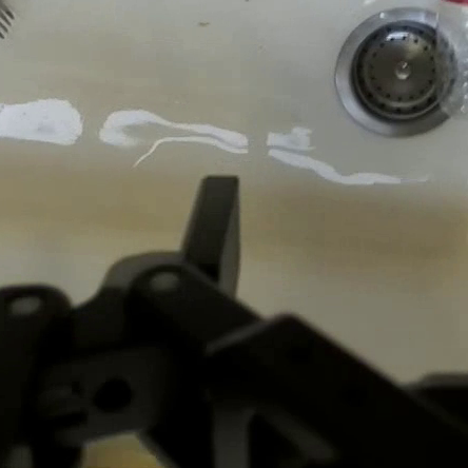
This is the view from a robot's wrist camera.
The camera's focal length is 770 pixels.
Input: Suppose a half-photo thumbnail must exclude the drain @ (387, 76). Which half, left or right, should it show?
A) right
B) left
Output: B
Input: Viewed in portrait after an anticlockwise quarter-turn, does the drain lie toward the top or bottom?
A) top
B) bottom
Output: A
